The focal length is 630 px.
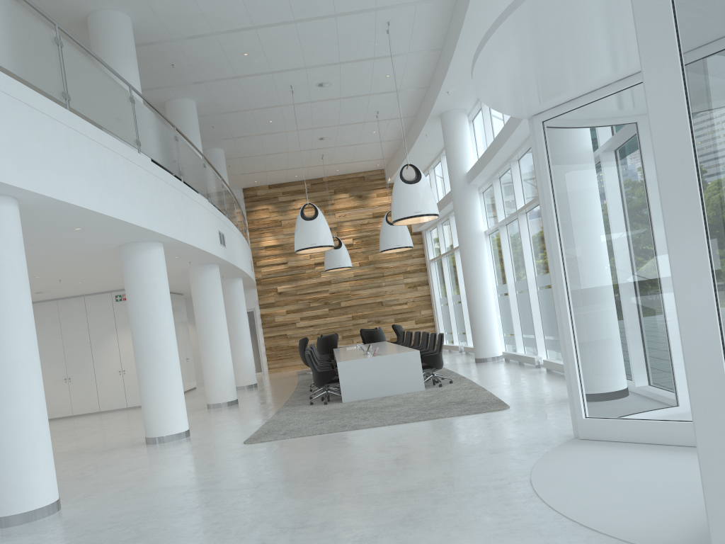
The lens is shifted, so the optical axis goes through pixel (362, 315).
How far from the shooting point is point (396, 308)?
22.5 metres

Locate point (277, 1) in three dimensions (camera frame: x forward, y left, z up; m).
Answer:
(10.13, 1.37, 5.06)

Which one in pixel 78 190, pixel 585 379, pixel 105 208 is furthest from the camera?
pixel 105 208

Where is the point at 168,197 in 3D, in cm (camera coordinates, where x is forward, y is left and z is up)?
(981, 303, 184)

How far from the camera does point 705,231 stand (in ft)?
9.68

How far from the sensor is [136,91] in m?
9.16

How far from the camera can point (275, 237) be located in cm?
2249

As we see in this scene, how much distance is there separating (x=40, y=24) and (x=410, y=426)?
6196 mm

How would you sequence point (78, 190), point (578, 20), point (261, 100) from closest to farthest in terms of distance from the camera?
point (578, 20) < point (78, 190) < point (261, 100)

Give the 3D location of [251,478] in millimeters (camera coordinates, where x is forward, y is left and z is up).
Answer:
(6340, 1119, -1645)

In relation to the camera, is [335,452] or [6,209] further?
[335,452]

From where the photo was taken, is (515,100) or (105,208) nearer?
(515,100)

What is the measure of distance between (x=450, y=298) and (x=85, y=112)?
14.8m

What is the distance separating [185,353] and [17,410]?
1405 cm

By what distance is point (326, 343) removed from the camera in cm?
1820

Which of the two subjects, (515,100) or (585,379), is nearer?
(515,100)

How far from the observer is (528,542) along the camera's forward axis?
3.66m

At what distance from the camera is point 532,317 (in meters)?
12.9

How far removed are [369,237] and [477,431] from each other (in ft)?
52.6

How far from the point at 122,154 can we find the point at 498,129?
8.66m

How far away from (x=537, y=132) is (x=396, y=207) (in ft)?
17.7

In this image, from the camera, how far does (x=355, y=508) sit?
189 inches

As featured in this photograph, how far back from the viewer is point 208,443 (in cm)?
889
